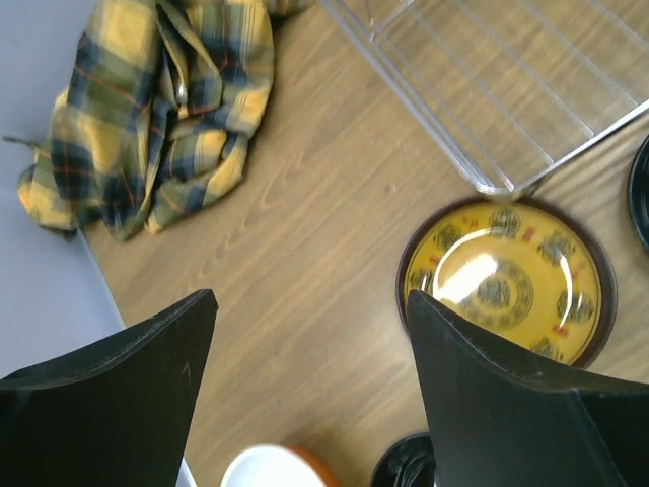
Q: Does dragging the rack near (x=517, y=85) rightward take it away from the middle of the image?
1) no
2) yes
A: 2
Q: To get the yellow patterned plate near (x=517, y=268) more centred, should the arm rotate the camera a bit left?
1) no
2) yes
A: 1
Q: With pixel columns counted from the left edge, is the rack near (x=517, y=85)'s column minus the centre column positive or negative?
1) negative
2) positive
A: 2
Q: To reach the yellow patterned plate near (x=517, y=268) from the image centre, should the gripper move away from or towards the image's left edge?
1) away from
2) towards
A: 1
